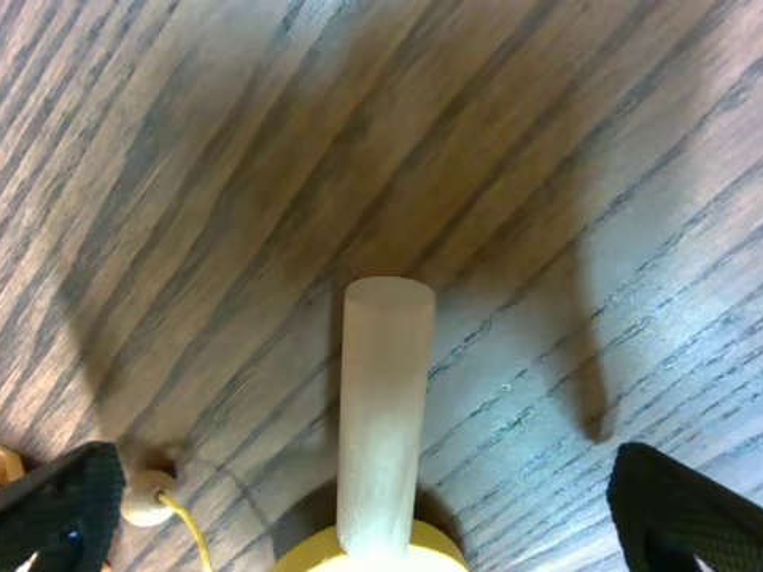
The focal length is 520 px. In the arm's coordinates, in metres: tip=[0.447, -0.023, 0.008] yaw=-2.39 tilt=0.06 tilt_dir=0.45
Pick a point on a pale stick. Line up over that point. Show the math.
Pale stick: pixel (382, 399)
Going straight down, the gripper lands at: (356, 473)
Offset right in the picture ~ 0.004 m
Offset up in the picture ~ 0.016 m
Picture right, in the arm's axes = (cos(yaw), sin(yaw)) = (cos(-2.39), sin(-2.39)) = (-0.731, -0.683)
Picture up, in the arm's axes = (-sin(yaw), cos(yaw)) = (0.683, -0.731)
Move = offset right * picture right + offset up * picture up = 0.004 * (-0.731, -0.683) + 0.016 * (0.683, -0.731) = (0.008, -0.014) m
Target = tip + move = (0.447, -0.023) + (0.008, -0.014) = (0.455, -0.037) m
Length of the move = sqrt(0.008**2 + (-0.014)**2) = 0.016 m
Lined up before the move (within 0.02 m)? 0.016 < 0.02, so yes
